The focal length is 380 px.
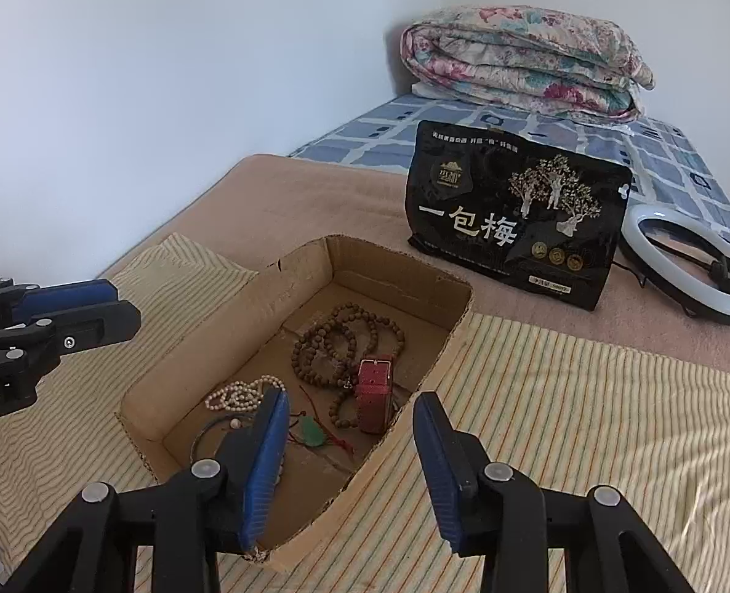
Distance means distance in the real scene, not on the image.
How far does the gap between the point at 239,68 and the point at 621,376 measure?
2.459ft

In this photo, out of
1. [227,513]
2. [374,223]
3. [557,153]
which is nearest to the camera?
[227,513]

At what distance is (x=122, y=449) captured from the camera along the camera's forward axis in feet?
0.89

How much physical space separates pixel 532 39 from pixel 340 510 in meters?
1.10

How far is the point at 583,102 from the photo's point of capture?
2.741ft

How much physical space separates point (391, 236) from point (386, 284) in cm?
12.9

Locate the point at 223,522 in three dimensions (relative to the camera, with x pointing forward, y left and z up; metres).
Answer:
(0.064, 0.029, -0.046)

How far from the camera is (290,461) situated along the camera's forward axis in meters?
0.26

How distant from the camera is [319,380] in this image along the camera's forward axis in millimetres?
308

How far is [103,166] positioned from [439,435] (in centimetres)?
58.1

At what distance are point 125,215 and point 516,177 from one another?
552 mm

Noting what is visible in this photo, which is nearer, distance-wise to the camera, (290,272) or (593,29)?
(290,272)

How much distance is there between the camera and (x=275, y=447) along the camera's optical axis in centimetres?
9.6

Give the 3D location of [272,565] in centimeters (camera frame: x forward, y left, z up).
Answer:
(16.7, 4.9, -14.9)

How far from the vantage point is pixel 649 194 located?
0.57 metres

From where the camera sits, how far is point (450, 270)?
0.42 meters

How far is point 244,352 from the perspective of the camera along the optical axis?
0.33m

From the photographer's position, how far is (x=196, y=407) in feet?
0.97

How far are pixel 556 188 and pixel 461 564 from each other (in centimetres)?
33.1

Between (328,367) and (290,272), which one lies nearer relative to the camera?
(328,367)

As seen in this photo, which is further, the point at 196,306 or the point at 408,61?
the point at 408,61

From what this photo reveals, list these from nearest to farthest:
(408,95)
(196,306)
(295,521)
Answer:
(295,521) → (196,306) → (408,95)

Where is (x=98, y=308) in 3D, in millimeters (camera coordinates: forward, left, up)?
(135, 116, -5)
